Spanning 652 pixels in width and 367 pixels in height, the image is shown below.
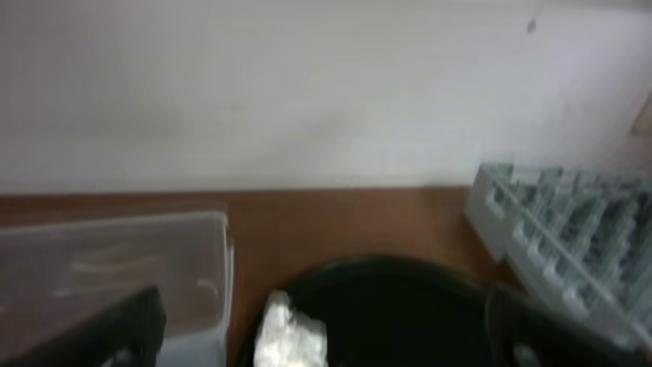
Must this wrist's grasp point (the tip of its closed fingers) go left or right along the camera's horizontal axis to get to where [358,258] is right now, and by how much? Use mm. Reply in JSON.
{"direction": "right", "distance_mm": 44}

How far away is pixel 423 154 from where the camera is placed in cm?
70.3

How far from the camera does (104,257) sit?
1.327 feet

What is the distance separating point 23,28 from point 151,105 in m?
0.191

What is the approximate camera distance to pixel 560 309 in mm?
396

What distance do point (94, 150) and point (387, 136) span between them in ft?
1.795

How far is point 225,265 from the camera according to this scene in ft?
1.149

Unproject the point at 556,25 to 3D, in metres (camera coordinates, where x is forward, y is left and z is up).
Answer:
(0.614, -0.426, 0.297)

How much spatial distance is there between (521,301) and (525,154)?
785mm

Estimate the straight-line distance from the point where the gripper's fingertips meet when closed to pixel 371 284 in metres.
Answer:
0.389

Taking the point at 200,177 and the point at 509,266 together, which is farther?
the point at 200,177

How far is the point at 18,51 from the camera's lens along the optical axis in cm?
49.8

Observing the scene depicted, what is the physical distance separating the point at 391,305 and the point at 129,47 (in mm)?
555

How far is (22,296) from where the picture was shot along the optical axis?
0.398m

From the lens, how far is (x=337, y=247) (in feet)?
1.760

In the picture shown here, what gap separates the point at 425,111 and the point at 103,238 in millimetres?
571

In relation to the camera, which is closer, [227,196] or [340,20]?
[340,20]

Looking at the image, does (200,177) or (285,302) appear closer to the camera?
(285,302)

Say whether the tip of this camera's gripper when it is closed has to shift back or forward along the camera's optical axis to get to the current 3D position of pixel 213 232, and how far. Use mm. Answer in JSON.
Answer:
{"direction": "forward", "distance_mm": 329}

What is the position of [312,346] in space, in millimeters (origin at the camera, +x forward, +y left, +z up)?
(355, 19, -174)

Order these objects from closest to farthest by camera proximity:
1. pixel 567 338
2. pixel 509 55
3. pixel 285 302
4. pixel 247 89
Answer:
pixel 567 338 < pixel 285 302 < pixel 247 89 < pixel 509 55

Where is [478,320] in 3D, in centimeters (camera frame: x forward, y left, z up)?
(42.4, -19.2, -17.6)

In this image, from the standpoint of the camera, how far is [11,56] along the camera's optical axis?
0.500 m

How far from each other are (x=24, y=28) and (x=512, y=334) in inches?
27.33

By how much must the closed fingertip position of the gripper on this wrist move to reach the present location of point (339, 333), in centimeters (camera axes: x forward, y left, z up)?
(29.6, -1.3, -14.4)

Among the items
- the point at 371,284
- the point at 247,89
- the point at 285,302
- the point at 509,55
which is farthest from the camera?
the point at 509,55

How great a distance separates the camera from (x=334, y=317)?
0.411 metres
